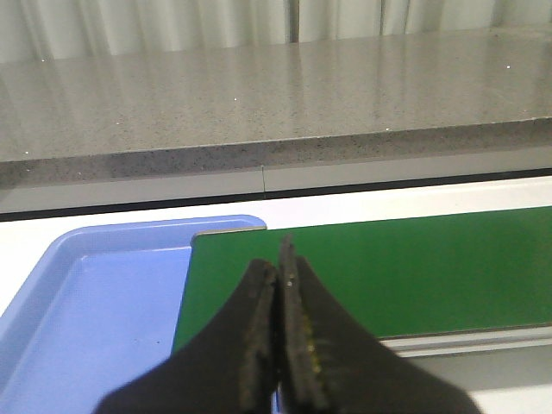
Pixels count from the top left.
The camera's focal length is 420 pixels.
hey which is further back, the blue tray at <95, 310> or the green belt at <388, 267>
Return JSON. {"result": "blue tray"}
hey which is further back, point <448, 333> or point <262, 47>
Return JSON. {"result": "point <262, 47>"}
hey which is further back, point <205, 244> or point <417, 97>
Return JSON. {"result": "point <417, 97>"}
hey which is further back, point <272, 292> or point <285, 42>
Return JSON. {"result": "point <285, 42>"}
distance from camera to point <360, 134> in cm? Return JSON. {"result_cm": 57.6}
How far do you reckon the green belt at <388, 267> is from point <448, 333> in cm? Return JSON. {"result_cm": 7.8}
